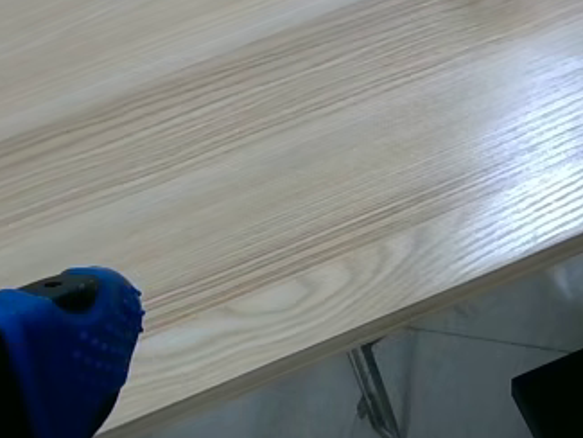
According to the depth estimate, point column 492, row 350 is 102.8 cm from the camera.
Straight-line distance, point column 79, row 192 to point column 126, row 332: 29.5 cm.
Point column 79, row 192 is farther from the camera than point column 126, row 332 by 28.1 cm.
